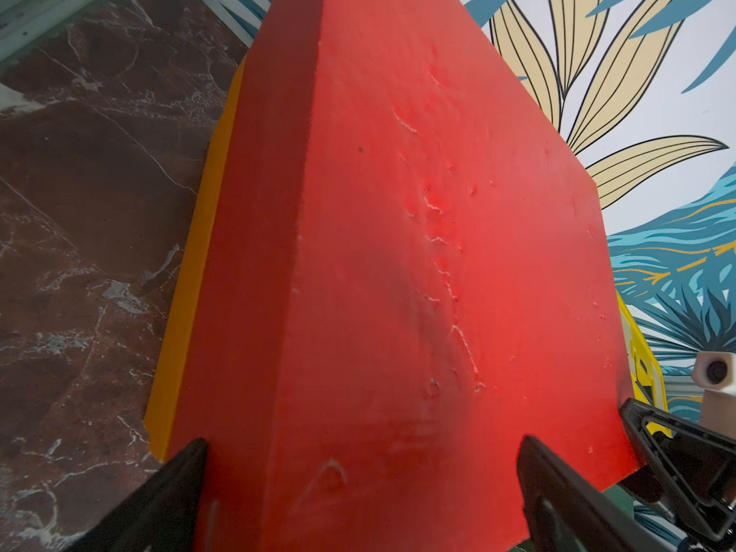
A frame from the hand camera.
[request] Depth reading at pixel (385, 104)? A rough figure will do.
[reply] About 12 centimetres.
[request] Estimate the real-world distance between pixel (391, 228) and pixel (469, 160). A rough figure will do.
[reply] About 7 centimetres.
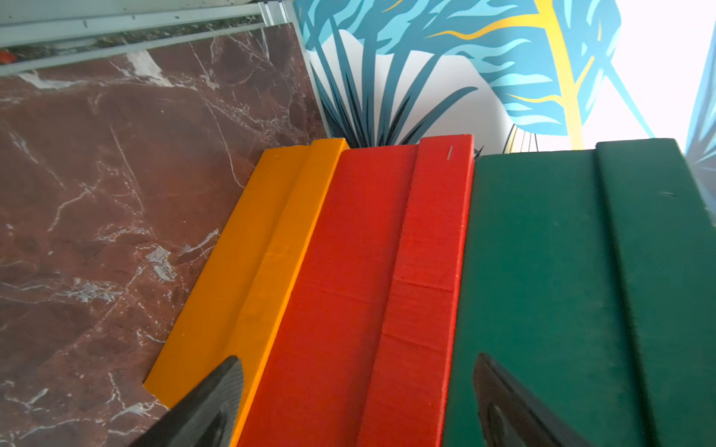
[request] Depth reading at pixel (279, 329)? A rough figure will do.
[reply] About 19 centimetres.
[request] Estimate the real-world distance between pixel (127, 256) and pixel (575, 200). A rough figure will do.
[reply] About 32 centimetres.
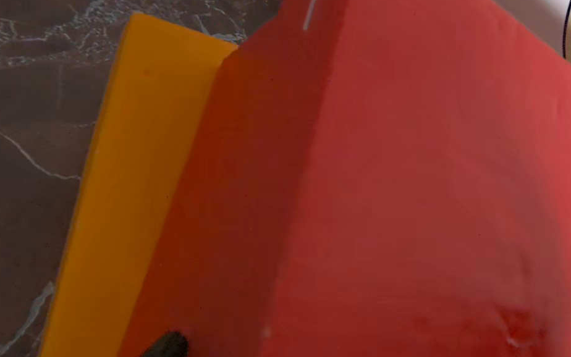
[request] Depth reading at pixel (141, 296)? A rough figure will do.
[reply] About 17 centimetres.
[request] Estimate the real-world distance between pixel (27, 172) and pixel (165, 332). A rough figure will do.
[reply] About 20 centimetres.
